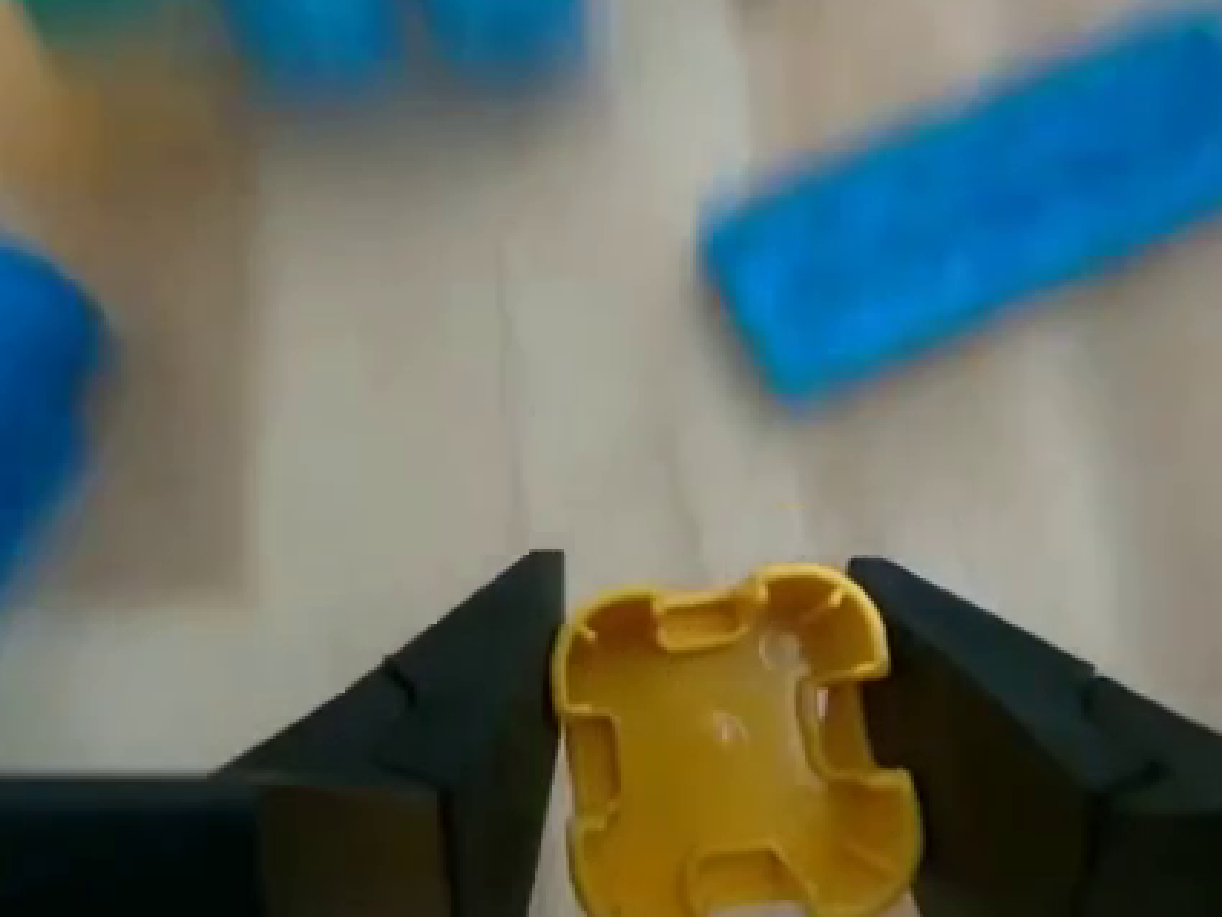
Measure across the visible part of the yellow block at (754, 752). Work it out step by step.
True size ≈ 2.7 cm
Opposite edges: (572, 778), (868, 736)
Apparent size = sqrt((868 - 572)^2 + (778 - 736)^2) = 299 px
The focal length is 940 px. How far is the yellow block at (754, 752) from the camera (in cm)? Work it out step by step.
Depth = focal length * true size / apparent size = 940 * 2.7 / 299 = 8.5 cm
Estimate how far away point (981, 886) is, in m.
0.07
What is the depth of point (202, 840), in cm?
3.5
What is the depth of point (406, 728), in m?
0.07
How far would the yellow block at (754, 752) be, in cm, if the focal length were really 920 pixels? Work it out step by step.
Depth = focal length * true size / apparent size = 920 * 2.7 / 299 = 8.3 cm
